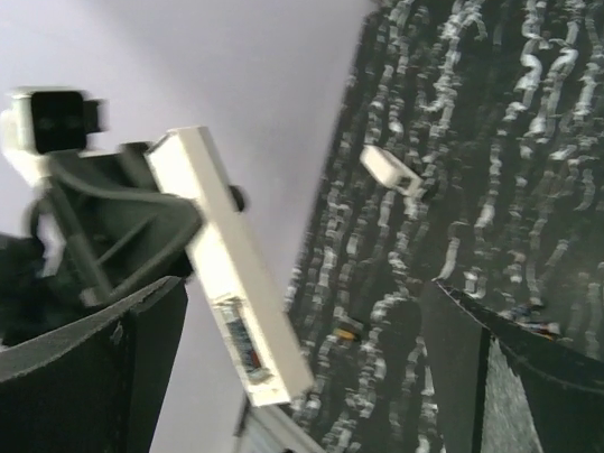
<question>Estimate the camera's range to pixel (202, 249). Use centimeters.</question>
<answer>Roughly 25.7 centimeters.</answer>
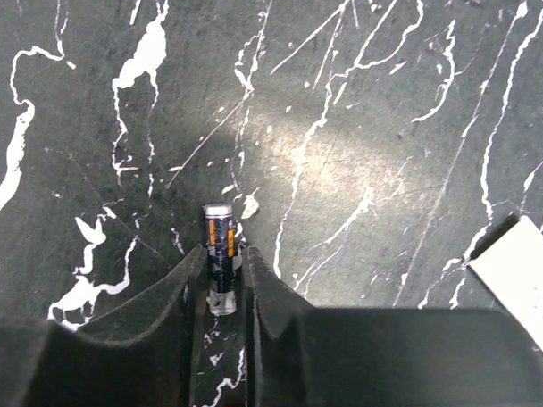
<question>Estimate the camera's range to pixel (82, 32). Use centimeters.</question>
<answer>Roughly 13.8 centimeters.</answer>
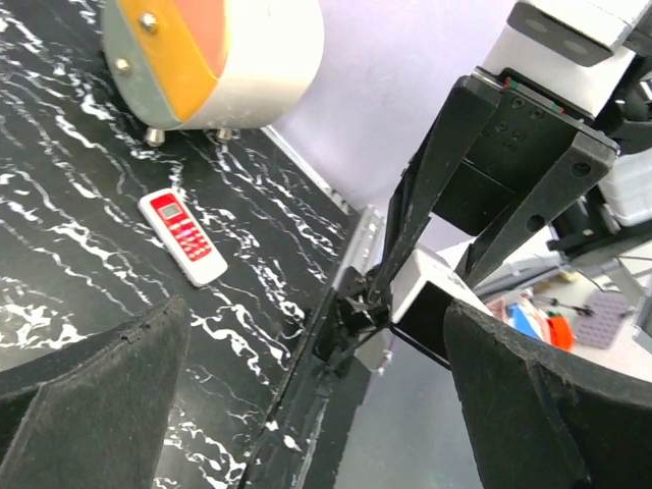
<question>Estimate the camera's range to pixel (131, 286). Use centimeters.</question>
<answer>Roughly 50.0 centimeters.</answer>
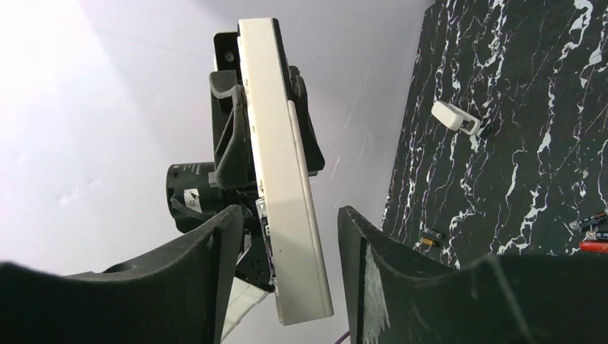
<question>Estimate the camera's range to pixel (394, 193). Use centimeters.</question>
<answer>Roughly 75.0 centimeters.</answer>
